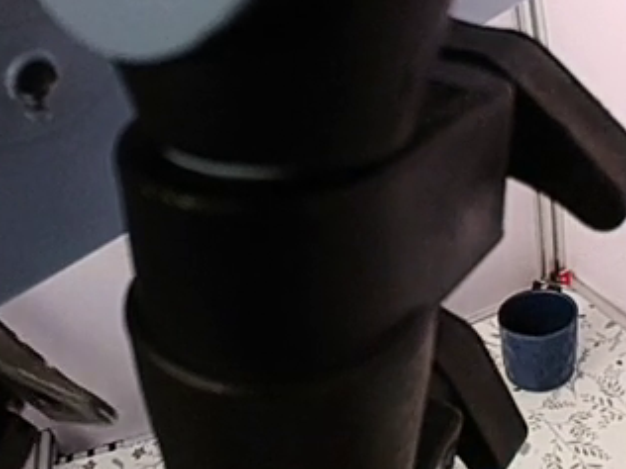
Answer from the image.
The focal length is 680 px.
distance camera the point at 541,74 It's about 74 mm away.
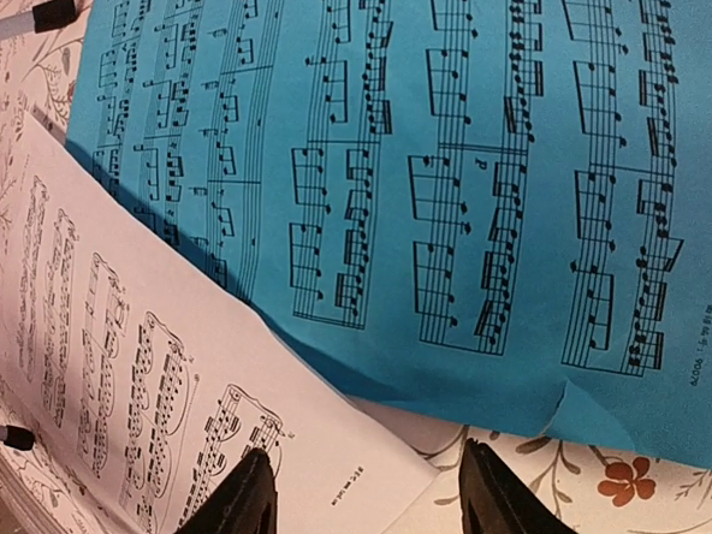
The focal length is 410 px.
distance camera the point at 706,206 It's about 76 mm away.
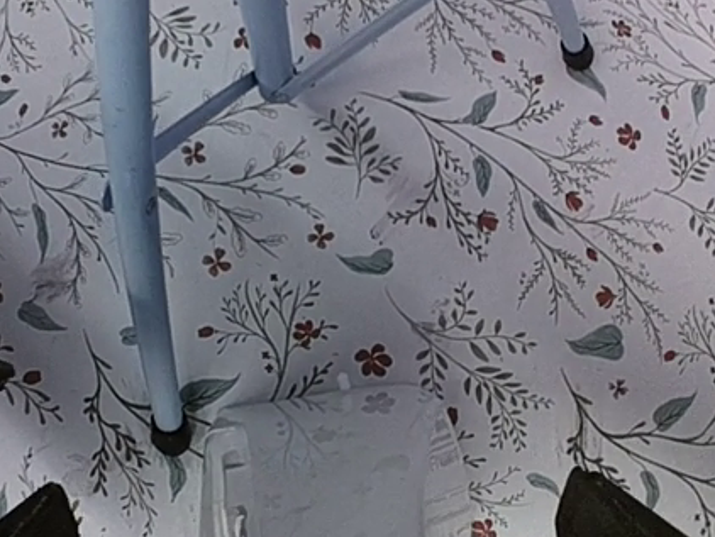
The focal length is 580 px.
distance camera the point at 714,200 It's about 311 mm away.
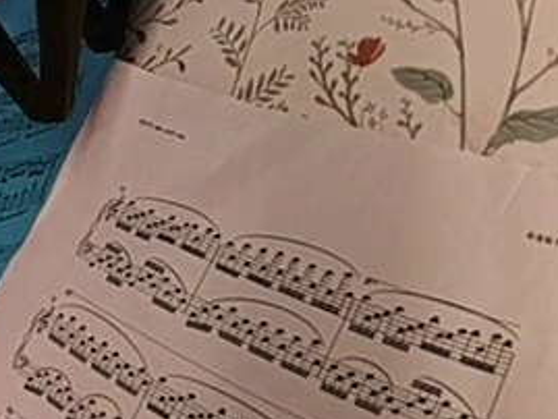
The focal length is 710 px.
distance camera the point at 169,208 It's about 237 mm away.
